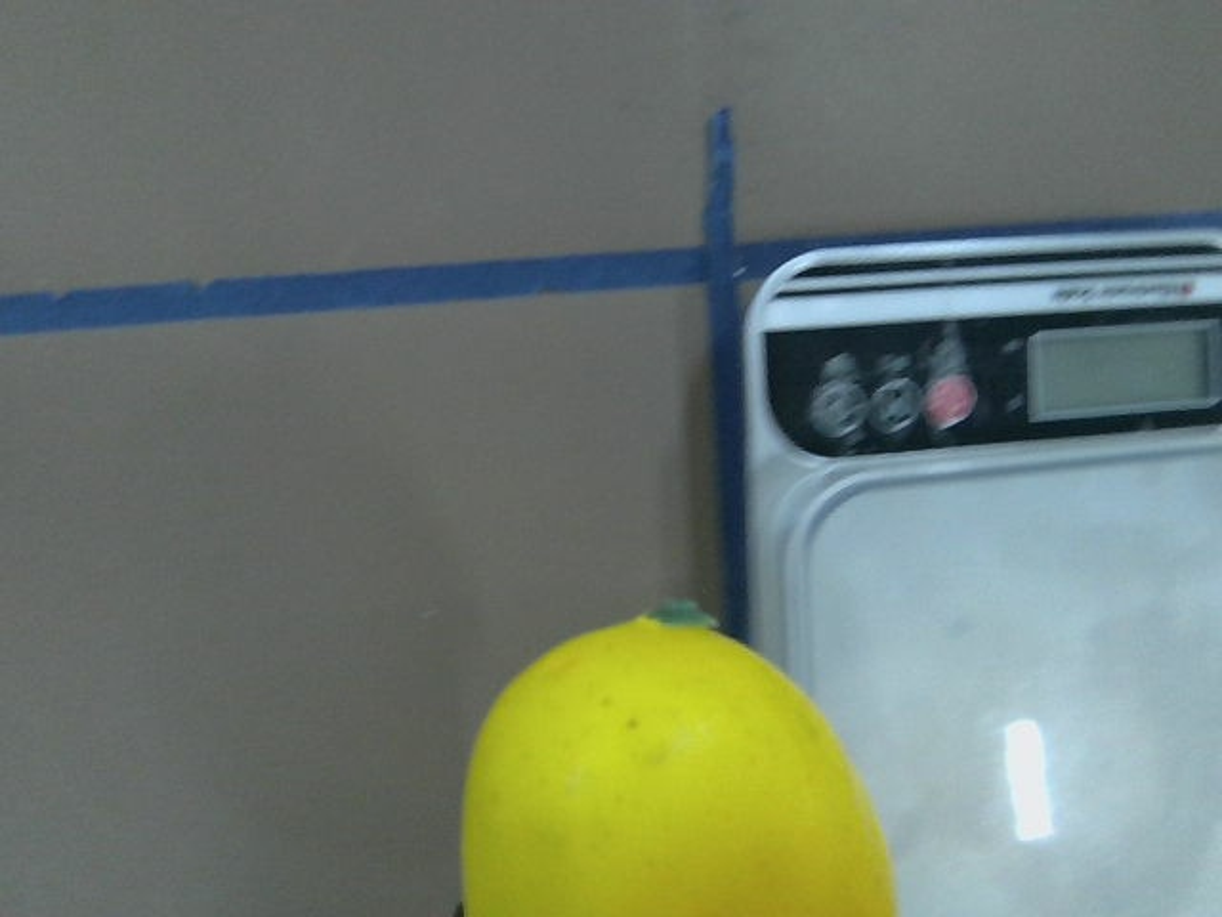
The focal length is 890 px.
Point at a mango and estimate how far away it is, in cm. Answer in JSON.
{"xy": [673, 784], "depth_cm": 12.3}
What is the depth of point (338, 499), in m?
0.247
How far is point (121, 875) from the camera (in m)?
0.247
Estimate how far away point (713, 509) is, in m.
0.256
